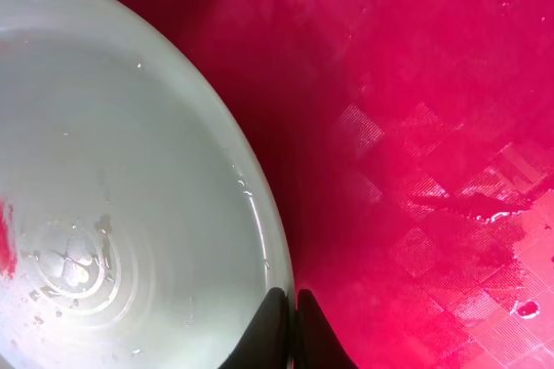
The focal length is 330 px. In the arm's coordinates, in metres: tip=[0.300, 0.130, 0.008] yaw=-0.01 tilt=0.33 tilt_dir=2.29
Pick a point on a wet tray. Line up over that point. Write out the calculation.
Wet tray: at (457, 154)
Going straight down, the gripper lands at: (298, 282)
Error right in the picture ≈ 0.044 m
Error up in the picture ≈ 0.042 m
Picture right, in the arm's axes = (cos(yaw), sin(yaw)) = (cos(-0.01), sin(-0.01)) = (1.000, -0.010)
Picture up, in the arm's axes = (-sin(yaw), cos(yaw)) = (0.010, 1.000)
Move = error right × picture right + error up × picture up = 0.044 × (1.000, -0.010) + 0.042 × (0.010, 1.000) = (0.044, 0.042) m
Goal = tip + move = (0.300, 0.130) + (0.044, 0.042) = (0.344, 0.172) m
Length of the move = √(0.044² + 0.042²) = 0.061 m
Lined up to begin with (within 0.02 m)? 0.061 ≥ 0.02, so no
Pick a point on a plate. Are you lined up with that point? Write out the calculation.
Plate: at (99, 154)
Going straight down, the gripper lands at: (298, 282)
Error right in the picture ≈ -0.070 m
Error up in the picture ≈ 0.039 m
Picture right, in the arm's axes = (cos(yaw), sin(yaw)) = (cos(-0.01), sin(-0.01)) = (1.000, -0.010)
Picture up, in the arm's axes = (-sin(yaw), cos(yaw)) = (0.010, 1.000)
Move = error right × picture right + error up × picture up = -0.070 × (1.000, -0.010) + 0.039 × (0.010, 1.000) = (-0.070, 0.040) m
Goal = tip + move = (0.300, 0.130) + (-0.070, 0.040) = (0.230, 0.170) m
Length of the move = √((-0.070)² + 0.040²) = 0.081 m
Lined up (within 0.02 m)? 0.081 ≥ 0.02, so no
